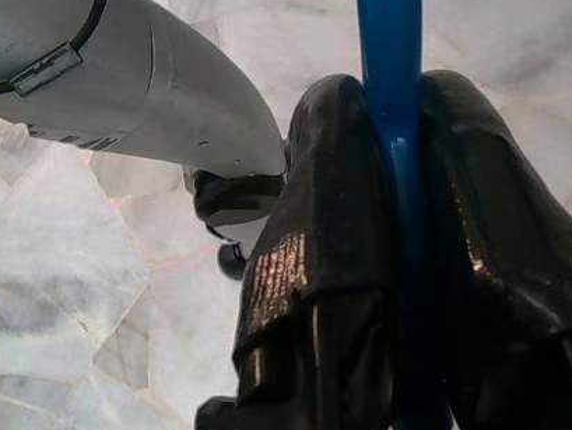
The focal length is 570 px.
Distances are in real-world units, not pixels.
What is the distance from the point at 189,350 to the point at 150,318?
0.277ft

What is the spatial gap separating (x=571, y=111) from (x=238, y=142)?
619 millimetres

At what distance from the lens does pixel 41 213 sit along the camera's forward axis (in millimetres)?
1015

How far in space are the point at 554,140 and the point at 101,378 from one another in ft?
2.470

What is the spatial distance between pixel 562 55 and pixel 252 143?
648mm

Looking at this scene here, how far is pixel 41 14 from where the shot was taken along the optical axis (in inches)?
9.98

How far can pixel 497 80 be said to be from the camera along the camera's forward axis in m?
0.831

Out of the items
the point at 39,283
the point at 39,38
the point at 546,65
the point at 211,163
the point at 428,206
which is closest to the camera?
the point at 428,206

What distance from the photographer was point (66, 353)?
91.8 cm

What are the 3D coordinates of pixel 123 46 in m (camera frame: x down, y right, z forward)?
(-0.083, -0.079, 0.279)

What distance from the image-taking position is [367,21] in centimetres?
7.3

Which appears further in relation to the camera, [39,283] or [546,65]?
[39,283]

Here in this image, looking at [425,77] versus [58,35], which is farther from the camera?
[58,35]

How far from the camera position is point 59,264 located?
3.189 feet

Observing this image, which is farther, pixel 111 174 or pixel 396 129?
pixel 111 174

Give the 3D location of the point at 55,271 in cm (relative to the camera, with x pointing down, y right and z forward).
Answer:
(8.8, -37.2, 97.1)

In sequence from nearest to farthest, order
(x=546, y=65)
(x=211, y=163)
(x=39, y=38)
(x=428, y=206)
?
(x=428, y=206)
(x=39, y=38)
(x=211, y=163)
(x=546, y=65)

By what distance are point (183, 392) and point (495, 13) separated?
75.1 centimetres

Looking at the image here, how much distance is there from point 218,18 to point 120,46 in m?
0.793

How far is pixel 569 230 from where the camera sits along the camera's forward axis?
0.204 ft

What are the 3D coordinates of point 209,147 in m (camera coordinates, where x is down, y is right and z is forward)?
(-0.044, -0.048, 0.365)

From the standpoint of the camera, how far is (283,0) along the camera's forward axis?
989 millimetres

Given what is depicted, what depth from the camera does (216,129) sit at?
13.89 inches
